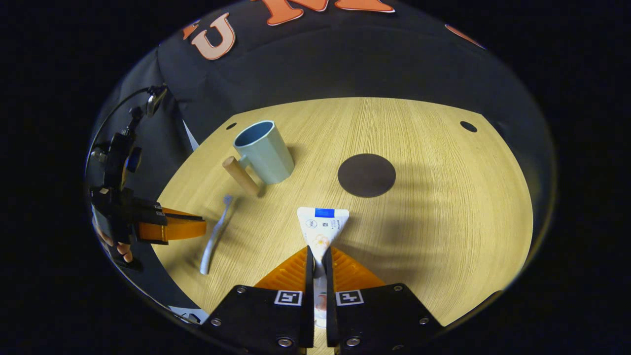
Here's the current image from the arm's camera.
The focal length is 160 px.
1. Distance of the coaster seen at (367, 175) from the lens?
I'd estimate 25.2 centimeters.
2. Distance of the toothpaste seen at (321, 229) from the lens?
I'd estimate 14.0 centimeters.
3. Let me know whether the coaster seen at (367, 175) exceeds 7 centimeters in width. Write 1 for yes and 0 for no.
1
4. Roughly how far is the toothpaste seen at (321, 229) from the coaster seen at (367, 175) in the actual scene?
Somewhere around 15.0 centimeters.
